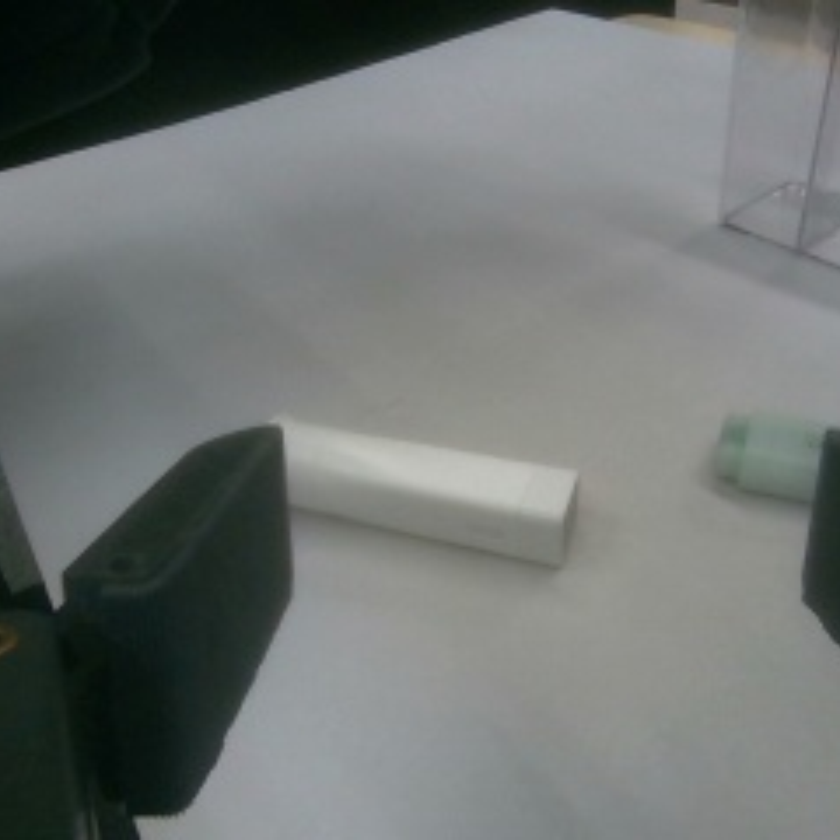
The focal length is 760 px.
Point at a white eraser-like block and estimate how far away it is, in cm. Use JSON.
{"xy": [456, 498], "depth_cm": 19.9}
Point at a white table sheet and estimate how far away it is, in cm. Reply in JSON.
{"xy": [411, 253], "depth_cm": 34.1}
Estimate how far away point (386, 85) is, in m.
0.520
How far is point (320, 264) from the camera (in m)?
0.341
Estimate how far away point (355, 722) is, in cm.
17.5
